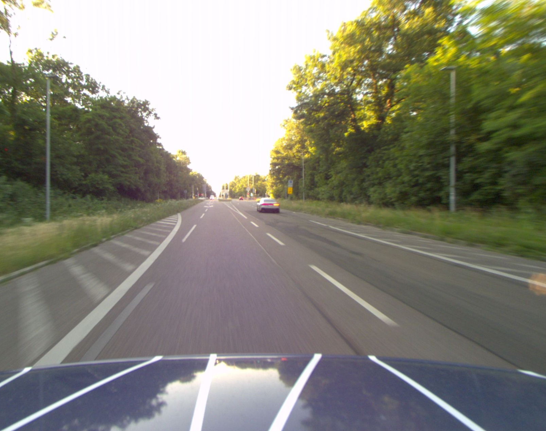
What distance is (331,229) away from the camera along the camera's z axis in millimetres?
16192

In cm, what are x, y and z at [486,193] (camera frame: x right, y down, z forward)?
(1103, -124, 1901)

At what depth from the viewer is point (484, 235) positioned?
11.2 metres

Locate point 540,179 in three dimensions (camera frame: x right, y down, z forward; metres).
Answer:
(10.97, -1.58, 15.49)

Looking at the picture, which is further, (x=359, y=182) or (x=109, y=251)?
(x=359, y=182)

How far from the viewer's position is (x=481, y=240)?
11.5 m

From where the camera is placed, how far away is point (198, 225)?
1770 cm

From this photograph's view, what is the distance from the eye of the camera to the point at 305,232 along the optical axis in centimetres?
1456

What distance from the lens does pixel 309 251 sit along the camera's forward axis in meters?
9.56

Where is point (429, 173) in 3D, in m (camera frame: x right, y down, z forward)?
(9.37, -2.68, 21.39)

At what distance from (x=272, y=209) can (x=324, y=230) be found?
41.6 ft

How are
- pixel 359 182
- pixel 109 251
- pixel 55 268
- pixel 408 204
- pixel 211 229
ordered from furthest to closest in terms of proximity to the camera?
1. pixel 359 182
2. pixel 408 204
3. pixel 211 229
4. pixel 109 251
5. pixel 55 268

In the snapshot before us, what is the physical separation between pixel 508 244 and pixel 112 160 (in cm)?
3032

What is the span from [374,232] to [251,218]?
9.16m

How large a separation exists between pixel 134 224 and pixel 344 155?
88.8 ft

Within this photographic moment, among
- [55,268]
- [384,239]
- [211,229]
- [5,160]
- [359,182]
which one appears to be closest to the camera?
[55,268]

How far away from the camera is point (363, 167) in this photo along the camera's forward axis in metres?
35.0

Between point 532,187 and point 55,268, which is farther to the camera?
point 532,187

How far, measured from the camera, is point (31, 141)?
18819mm

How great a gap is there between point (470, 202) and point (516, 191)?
119 inches

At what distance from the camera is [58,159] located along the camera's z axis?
67.3 ft

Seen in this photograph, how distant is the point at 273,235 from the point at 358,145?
22.4 meters

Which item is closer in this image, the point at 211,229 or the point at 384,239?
the point at 384,239
